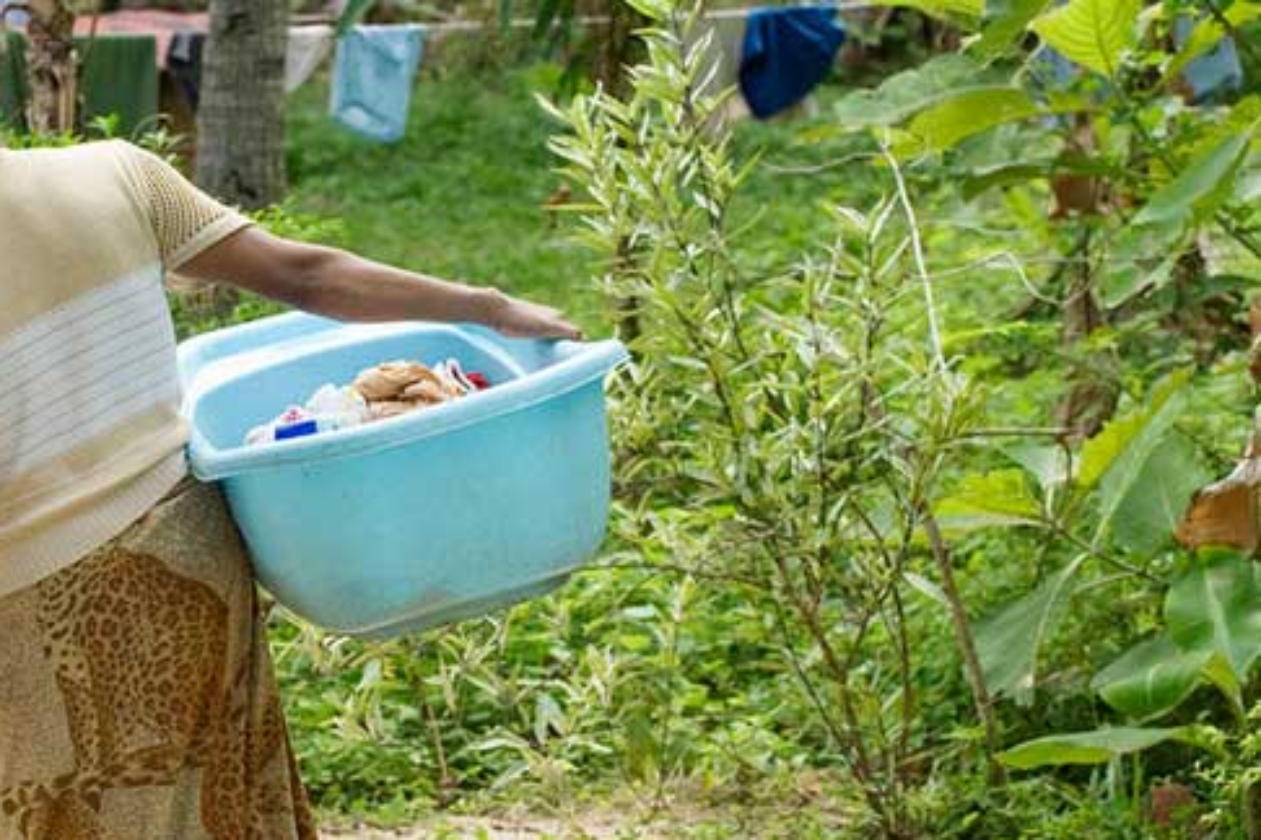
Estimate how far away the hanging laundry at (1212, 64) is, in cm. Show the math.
Opposite edges: (1193, 19), (1193, 101)
True size ≈ 31.1 cm
Apparent size = 101 - 19 = 82 px
Focal length ≈ 2540 px
Depth = focal length · true size / apparent size = 2540 · 31.1 / 82 = 963.3 cm
